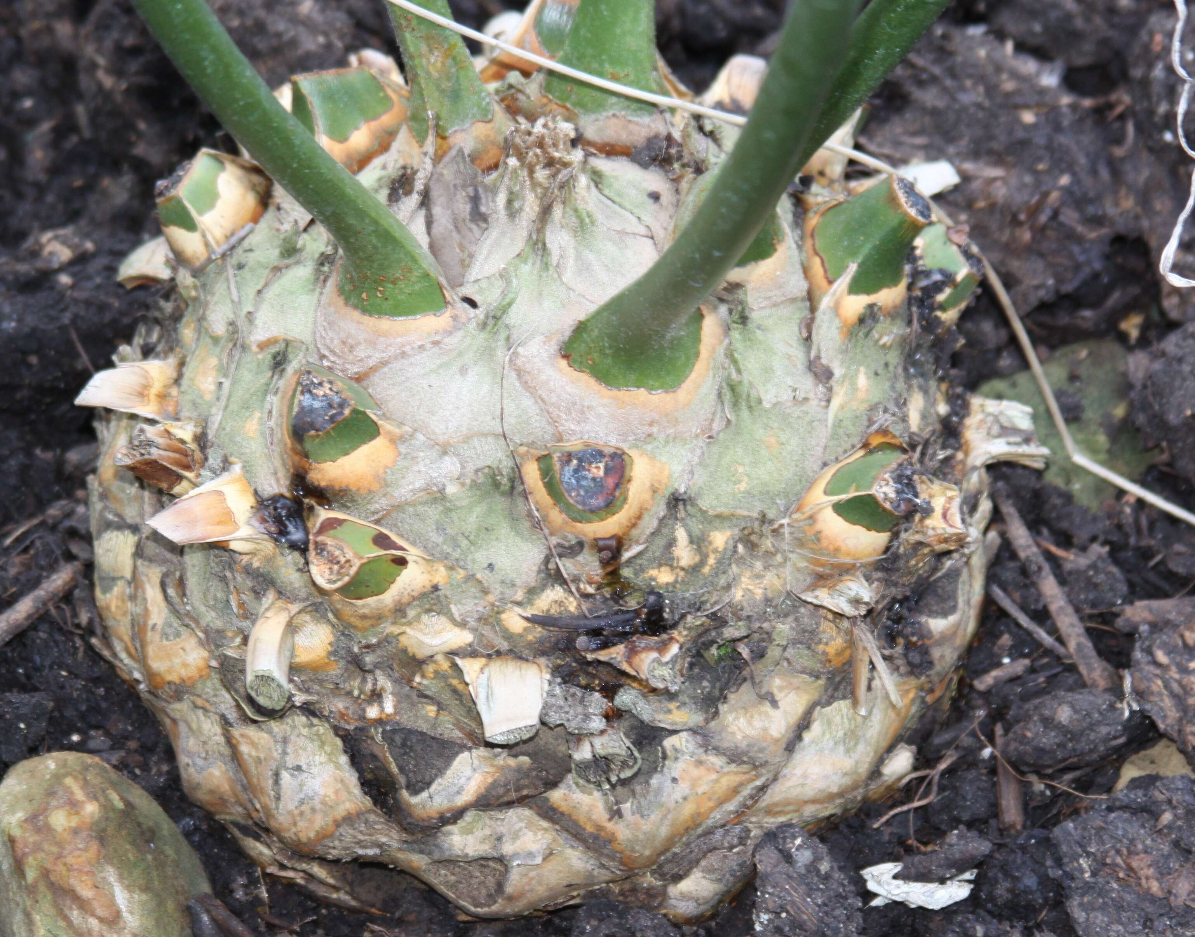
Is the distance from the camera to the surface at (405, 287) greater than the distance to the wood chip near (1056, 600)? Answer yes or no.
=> No
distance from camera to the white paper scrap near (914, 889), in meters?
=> Maybe 0.36 m.
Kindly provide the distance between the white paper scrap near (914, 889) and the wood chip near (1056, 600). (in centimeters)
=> 8 cm
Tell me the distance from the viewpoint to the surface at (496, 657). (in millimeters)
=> About 331 mm from the camera.
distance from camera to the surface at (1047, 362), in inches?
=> Close to 18 in.
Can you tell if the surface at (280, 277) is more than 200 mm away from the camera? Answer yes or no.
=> Yes
